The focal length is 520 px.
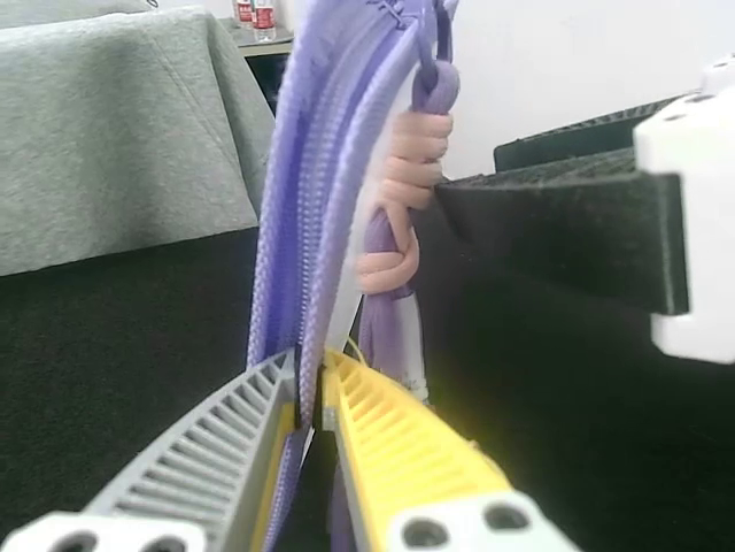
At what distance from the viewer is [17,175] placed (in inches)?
16.50

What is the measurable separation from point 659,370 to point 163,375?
11.50 inches

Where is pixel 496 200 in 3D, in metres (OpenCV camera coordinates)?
(0.032, -0.015, 0.117)

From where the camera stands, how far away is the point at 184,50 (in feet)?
1.433

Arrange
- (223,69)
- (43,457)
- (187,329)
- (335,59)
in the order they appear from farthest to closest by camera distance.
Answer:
(223,69) → (187,329) → (43,457) → (335,59)

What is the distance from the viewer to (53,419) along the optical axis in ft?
0.954

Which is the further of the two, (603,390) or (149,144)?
(149,144)

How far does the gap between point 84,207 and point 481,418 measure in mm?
372

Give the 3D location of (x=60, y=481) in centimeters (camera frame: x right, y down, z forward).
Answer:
(-14.4, 10.4, 25.6)

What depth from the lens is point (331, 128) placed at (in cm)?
11.8

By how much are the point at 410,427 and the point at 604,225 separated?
5.0 centimetres

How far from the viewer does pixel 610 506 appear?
23.5 cm

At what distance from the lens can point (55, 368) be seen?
1.069 ft

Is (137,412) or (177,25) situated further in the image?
(177,25)

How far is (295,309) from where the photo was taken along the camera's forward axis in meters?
0.130

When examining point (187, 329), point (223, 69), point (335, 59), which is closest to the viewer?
point (335, 59)

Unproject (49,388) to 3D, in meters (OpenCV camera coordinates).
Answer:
(-0.181, 0.071, 0.312)

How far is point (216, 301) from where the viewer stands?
38.0 centimetres

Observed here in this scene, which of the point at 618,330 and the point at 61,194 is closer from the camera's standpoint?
the point at 618,330

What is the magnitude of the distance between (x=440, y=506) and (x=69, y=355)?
0.326 meters

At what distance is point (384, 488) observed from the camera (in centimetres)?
8.4

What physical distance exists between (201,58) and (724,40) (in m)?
0.686

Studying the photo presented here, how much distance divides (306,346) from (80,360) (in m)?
0.267
